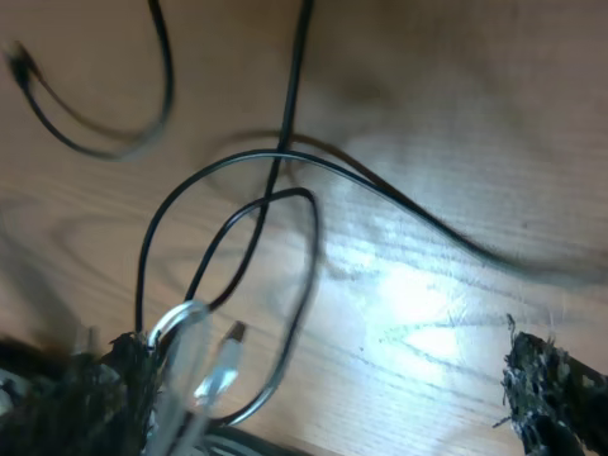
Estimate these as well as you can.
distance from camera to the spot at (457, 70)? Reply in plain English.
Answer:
Its depth is about 20.0 cm.
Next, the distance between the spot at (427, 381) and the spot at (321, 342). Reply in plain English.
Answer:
8.0 cm
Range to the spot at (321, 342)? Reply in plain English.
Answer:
The camera is 30.5 cm from the spot at (321, 342).
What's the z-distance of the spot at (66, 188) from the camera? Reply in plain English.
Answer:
The depth is 34.4 cm.
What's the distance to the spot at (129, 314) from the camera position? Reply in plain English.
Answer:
That's 38.0 cm.
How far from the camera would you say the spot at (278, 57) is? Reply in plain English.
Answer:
About 23.3 cm.
